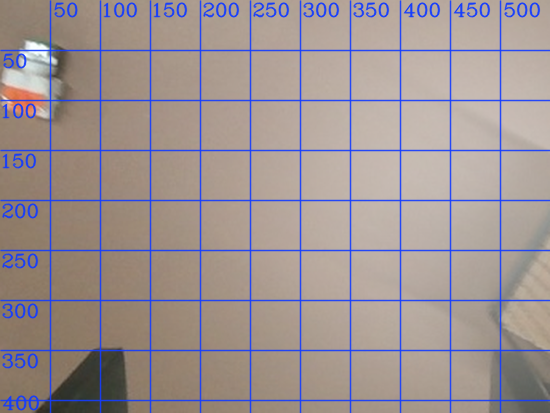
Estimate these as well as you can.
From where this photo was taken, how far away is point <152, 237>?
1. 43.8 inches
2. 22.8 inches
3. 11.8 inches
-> 2. 22.8 inches
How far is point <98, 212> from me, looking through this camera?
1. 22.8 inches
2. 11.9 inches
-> 1. 22.8 inches
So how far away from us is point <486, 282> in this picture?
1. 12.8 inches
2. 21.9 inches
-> 2. 21.9 inches
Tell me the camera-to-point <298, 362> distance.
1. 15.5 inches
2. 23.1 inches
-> 2. 23.1 inches
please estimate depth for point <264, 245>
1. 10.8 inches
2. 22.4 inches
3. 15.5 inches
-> 2. 22.4 inches
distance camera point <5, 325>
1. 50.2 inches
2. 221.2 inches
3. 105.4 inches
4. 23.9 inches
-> 4. 23.9 inches
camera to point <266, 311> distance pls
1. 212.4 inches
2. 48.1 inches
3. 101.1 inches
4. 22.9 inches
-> 4. 22.9 inches
